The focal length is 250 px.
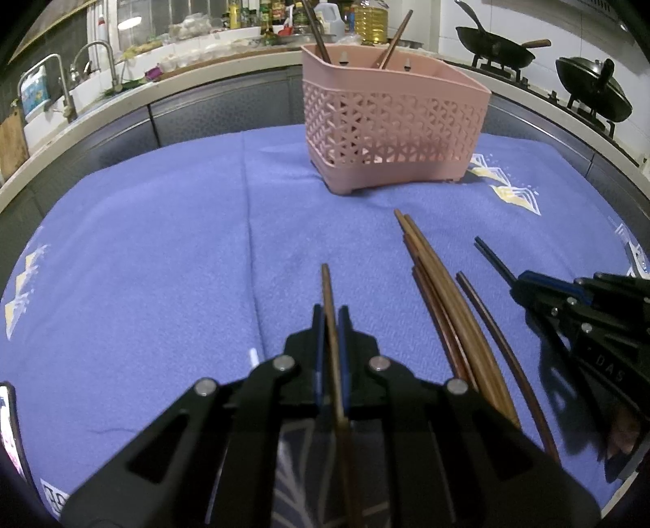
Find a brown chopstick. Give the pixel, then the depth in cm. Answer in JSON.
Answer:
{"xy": [328, 293], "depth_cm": 13.7}

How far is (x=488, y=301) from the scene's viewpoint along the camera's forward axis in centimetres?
13.7

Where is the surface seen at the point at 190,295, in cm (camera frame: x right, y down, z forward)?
(-8.4, 2.4, 13.4)

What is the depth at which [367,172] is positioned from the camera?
193mm

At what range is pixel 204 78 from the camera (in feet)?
1.394

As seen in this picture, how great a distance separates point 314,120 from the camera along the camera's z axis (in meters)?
0.190

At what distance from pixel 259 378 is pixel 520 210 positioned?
0.909 ft

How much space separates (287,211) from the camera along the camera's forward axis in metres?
0.186

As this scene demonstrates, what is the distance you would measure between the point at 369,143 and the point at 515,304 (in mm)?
158

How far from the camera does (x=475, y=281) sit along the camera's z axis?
0.147 m

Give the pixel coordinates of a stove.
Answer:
(540, 93)

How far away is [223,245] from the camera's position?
16.1 centimetres

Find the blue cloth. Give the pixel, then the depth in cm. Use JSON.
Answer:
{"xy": [162, 252], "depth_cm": 15.6}

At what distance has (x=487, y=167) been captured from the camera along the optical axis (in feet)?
0.875

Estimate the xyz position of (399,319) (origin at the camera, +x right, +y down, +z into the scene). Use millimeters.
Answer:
(38, 35, 130)

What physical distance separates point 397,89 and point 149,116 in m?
0.562

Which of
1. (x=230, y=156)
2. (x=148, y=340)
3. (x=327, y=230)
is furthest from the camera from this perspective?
(x=230, y=156)

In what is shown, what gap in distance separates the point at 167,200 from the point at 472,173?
0.328 meters

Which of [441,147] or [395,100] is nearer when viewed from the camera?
[395,100]

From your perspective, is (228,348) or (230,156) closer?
(228,348)

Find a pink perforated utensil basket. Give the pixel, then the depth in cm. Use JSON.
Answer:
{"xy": [386, 130], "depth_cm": 16.8}
